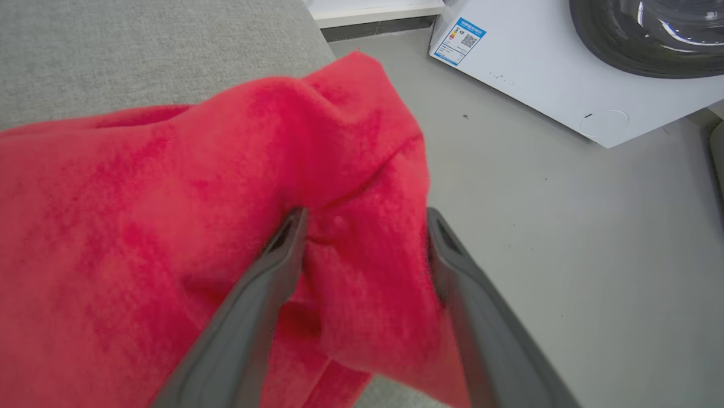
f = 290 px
> Do you think the surface at column 299, row 45 or the surface at column 105, row 52 is closer to the camera?
The surface at column 105, row 52, by the look of it.
> In this picture, how far from the camera is the surface at column 60, row 79? Answer in cm. No need to be exact.
12 cm from the camera.
> Depth-wise, which is further back, the surface at column 57, row 34 or the surface at column 163, row 16?
It would be the surface at column 163, row 16.
> In this photo, does the surface at column 508, row 15 lie less than 100 cm from the point the shot was taken from?
Yes.
> What's the straight distance from the surface at column 60, row 79 over to the surface at column 163, row 16? Answer in cm. No need to be exact.
Around 6 cm.
> What distance separates the surface at column 296, row 22 from the camera? Answer in cm. No need to be exact.
It's 19 cm away.
